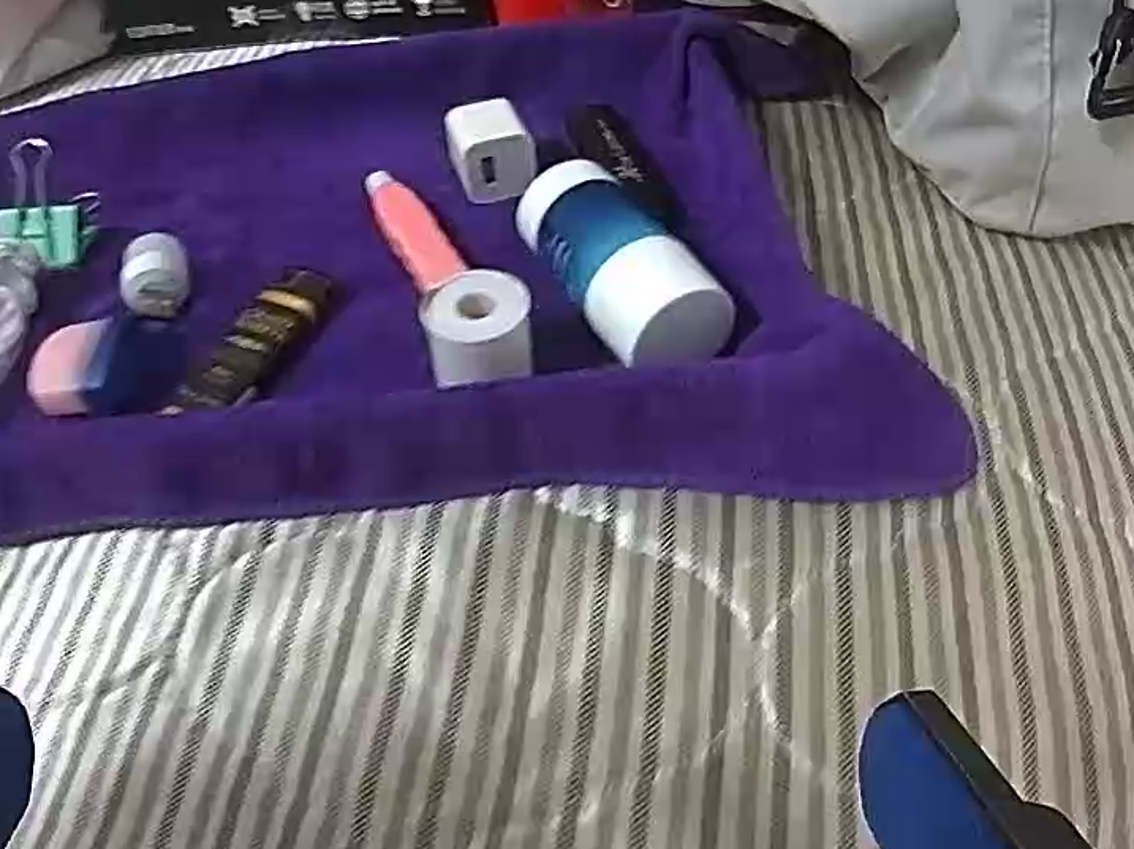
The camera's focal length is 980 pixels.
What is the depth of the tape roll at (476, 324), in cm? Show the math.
Actual span ≈ 3.0 cm
Opposite edges: (424, 332), (531, 319)
Span in the image = √((531 - 424)² + (332 - 319)²) = 108 px
Depth = focal length · actual span / span in the image = 980 · 3.0 / 108 = 27.2 cm
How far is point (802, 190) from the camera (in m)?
0.347
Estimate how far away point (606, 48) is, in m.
0.377
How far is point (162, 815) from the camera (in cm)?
21.8
